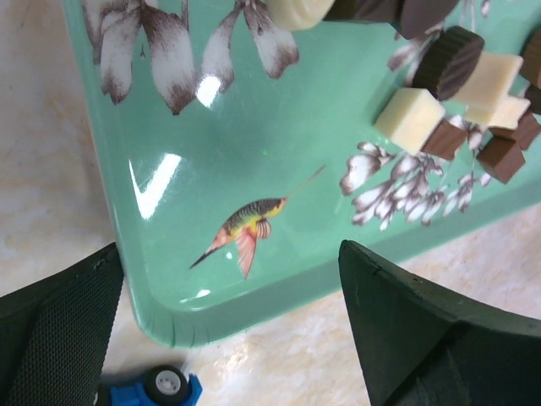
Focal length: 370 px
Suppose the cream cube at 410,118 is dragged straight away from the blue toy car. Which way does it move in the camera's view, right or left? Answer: right
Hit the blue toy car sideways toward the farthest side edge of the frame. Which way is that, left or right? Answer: right
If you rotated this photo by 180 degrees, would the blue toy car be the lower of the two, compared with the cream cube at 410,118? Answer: no
